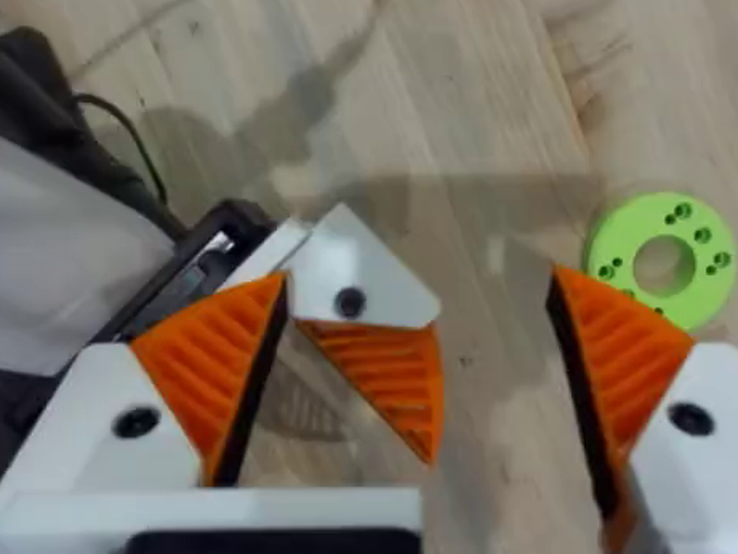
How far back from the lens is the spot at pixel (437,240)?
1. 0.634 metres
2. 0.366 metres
2
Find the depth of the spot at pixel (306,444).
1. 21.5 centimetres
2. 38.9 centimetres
2
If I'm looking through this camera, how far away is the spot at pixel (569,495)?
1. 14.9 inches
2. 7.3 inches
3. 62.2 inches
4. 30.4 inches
1
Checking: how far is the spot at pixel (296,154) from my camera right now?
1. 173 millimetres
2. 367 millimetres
2
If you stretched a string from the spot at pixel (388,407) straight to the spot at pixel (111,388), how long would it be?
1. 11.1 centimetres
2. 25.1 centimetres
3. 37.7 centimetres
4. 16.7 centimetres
1
